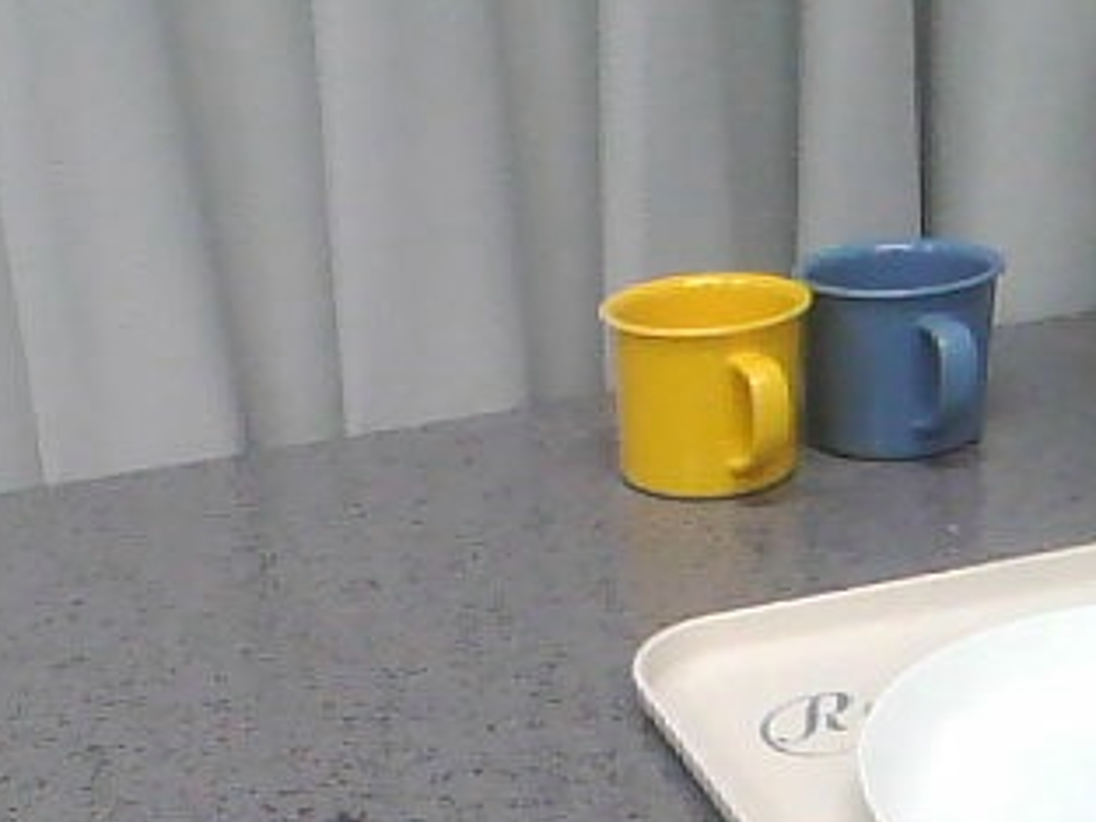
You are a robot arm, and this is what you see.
(1) How wide do my fingers need to spread to hold the blue mug @ x=901, y=309? Use a full sentence.
Solution: The estimated width of the blue mug @ x=901, y=309 is 0.063 meters.
